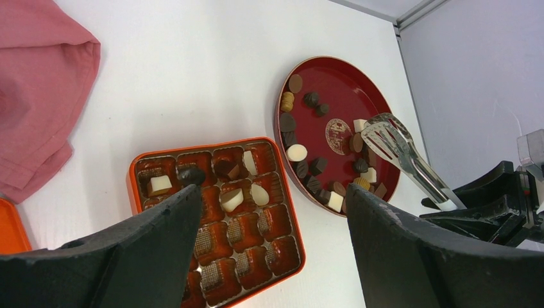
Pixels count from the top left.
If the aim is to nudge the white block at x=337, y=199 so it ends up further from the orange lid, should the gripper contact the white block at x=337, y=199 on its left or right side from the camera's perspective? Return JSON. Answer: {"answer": "left"}
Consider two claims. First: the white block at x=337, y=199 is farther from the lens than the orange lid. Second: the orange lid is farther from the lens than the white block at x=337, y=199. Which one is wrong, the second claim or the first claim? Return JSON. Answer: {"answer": "the second claim"}
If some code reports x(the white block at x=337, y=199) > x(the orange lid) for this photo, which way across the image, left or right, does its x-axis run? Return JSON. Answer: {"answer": "right"}
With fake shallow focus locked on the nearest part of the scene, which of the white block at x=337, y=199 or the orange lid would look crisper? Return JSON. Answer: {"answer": "the orange lid"}
